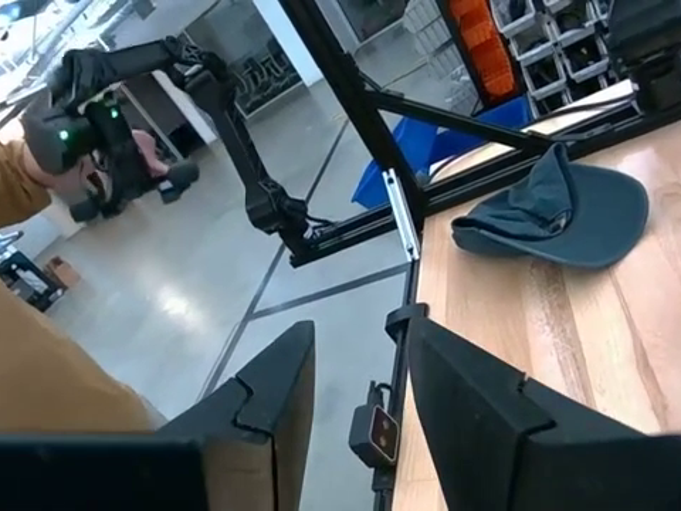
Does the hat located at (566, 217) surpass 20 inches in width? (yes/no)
No.
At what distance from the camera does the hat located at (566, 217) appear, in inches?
Approx. 21.6 inches.
